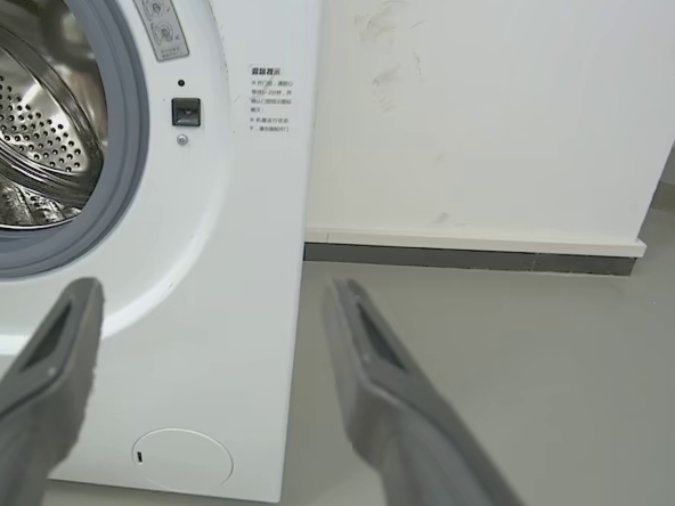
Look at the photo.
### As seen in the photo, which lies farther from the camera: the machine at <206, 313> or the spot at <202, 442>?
spot at <202, 442>

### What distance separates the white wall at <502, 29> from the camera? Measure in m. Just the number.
0.975

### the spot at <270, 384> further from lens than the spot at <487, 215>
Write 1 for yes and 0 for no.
0

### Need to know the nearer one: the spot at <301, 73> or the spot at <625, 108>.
spot at <301, 73>

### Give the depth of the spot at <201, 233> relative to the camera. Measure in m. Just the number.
0.467

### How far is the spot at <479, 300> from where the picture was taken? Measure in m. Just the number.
1.114

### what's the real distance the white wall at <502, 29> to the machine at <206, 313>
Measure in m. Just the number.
0.729

